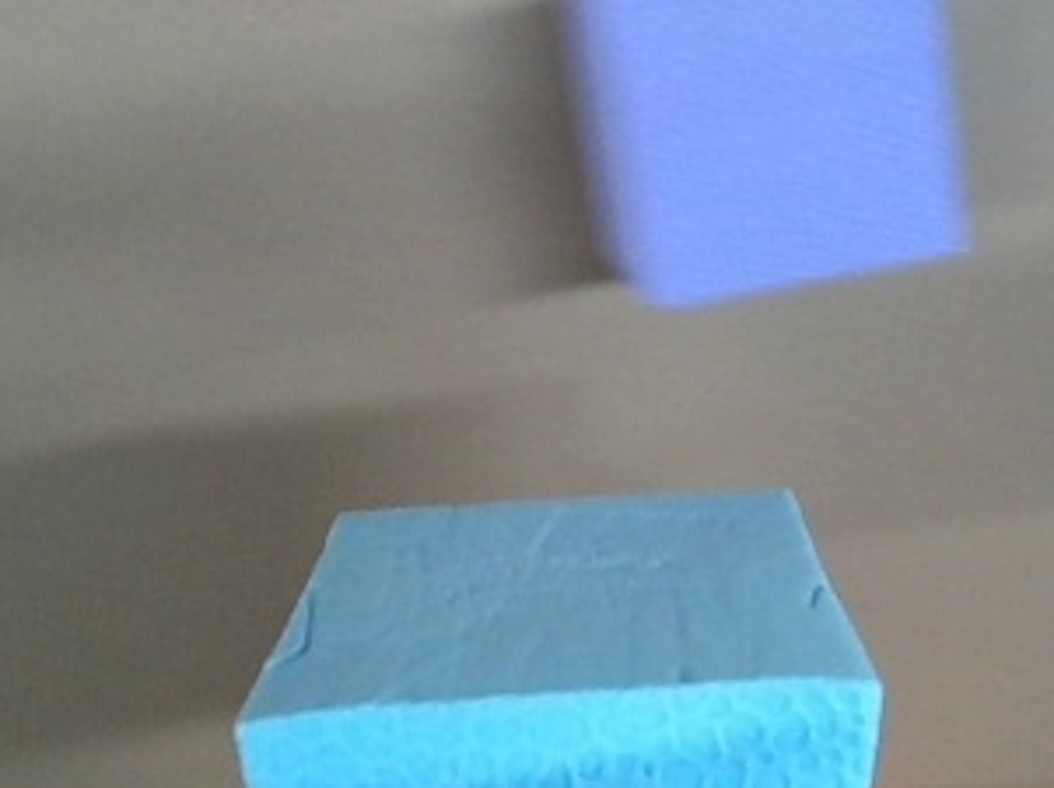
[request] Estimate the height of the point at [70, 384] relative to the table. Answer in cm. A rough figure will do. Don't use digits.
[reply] zero centimetres
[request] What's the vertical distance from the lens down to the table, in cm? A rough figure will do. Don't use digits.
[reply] twenty-nine centimetres
